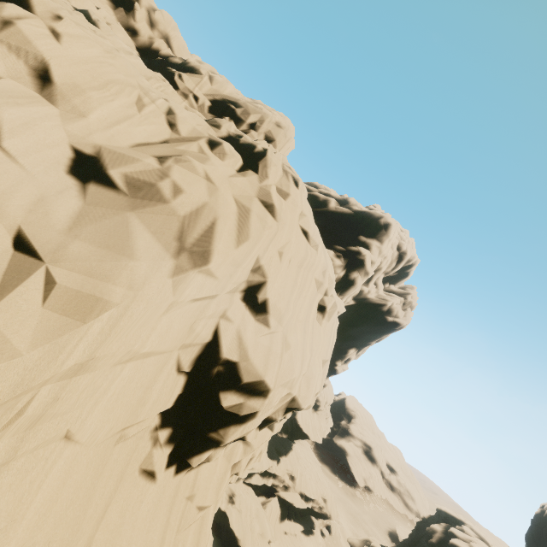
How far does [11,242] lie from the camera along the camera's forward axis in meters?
5.10

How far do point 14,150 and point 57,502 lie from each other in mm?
7492

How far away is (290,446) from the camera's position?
49906 mm

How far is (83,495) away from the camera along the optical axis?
599cm

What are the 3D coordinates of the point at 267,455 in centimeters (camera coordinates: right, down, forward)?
(-87, 2861, 4288)

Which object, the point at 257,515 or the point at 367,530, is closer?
the point at 257,515

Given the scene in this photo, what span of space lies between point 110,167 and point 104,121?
7.80 ft

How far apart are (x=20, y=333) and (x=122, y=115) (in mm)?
8181

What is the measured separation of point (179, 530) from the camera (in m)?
8.83

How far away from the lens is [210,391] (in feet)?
29.8

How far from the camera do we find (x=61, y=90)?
26.1 feet

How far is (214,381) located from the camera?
355 inches

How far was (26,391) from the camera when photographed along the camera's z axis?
4191mm

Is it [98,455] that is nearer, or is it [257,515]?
[98,455]

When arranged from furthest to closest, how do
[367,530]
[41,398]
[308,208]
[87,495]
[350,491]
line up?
[350,491]
[367,530]
[308,208]
[87,495]
[41,398]

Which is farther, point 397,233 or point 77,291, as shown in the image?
point 397,233

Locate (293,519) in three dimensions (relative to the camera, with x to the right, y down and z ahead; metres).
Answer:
(3.37, 41.24, 45.91)

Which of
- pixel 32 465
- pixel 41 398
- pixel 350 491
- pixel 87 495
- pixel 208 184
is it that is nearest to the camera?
pixel 41 398

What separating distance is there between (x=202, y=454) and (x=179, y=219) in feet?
25.5

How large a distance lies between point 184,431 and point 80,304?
19.9 feet

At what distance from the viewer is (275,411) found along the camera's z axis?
11.1 m

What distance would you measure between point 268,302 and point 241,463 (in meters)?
7.17

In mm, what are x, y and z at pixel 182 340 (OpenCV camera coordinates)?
(-2608, 1922, 7836)
